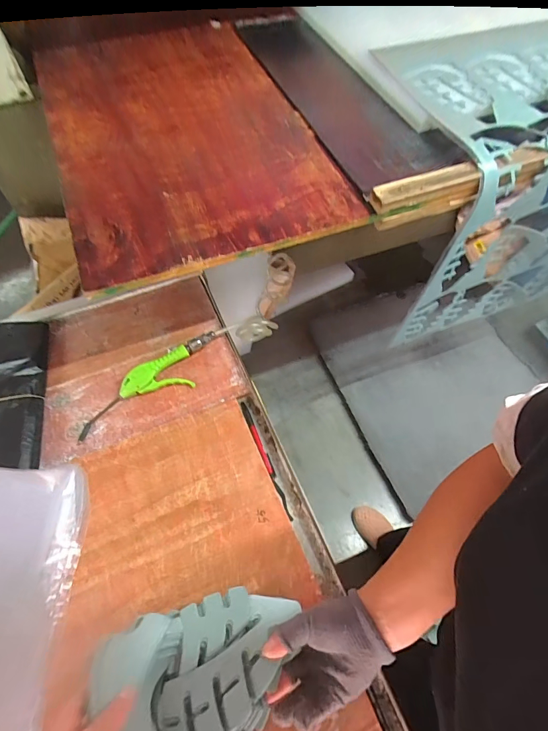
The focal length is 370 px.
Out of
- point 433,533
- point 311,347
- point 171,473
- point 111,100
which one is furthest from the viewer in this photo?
point 311,347

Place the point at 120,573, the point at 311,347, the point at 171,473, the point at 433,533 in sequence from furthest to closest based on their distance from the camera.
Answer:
the point at 311,347
the point at 171,473
the point at 120,573
the point at 433,533

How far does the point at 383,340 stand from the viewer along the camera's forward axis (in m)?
1.418

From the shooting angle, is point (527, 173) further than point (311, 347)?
No

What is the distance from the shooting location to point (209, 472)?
1.876 feet

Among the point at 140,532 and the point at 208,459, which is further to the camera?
the point at 208,459

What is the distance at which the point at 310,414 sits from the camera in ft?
4.395

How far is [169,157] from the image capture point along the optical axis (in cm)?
60.5

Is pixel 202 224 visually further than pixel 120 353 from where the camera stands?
No

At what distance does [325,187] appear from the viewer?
0.562 meters

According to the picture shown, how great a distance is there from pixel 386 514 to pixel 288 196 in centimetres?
101.1

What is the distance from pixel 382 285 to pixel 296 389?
78.9 cm

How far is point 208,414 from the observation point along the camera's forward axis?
2.028ft

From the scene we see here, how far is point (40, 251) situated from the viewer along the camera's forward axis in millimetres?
939

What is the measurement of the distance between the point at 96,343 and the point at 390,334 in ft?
3.541

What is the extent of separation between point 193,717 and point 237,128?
78.6 centimetres

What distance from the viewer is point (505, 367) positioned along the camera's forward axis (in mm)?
1344

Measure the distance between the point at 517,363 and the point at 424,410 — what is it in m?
0.394

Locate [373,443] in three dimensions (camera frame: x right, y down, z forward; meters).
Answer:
(0.339, 0.267, 1.274)

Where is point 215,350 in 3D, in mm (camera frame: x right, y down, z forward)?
(-107, -27, 681)

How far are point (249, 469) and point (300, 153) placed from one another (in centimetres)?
51.0

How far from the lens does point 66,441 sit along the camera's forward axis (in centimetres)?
59.1

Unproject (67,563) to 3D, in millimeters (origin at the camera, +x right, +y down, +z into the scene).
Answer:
(-121, 116, 218)
